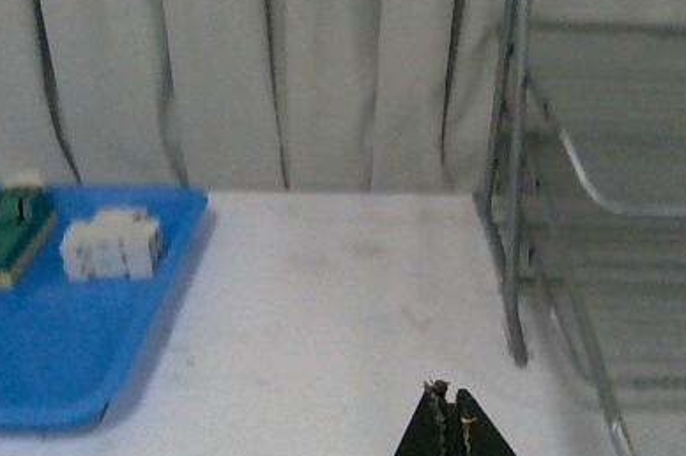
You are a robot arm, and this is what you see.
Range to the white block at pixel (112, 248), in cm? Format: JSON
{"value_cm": 58.0}
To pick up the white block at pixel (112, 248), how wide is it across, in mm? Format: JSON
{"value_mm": 81}
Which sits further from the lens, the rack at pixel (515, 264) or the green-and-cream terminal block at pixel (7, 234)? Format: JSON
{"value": "green-and-cream terminal block"}
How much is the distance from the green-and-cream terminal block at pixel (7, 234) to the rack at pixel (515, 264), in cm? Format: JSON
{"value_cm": 42.9}
